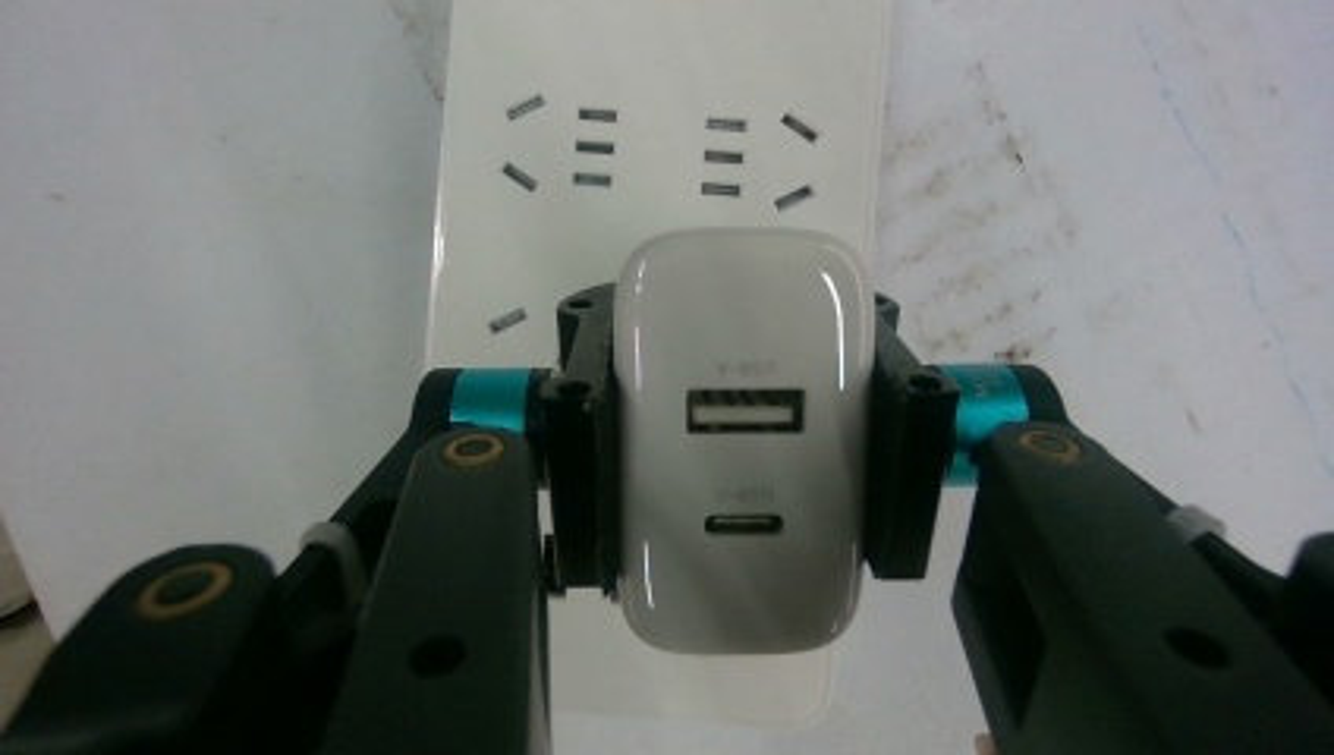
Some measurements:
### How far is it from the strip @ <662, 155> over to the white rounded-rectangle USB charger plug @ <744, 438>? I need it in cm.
6.6 centimetres.

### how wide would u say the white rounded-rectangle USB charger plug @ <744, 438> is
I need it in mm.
33 millimetres.

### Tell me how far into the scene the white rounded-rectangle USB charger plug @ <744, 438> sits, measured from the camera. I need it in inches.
3.7 inches.

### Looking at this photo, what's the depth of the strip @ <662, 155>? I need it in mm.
133 millimetres.

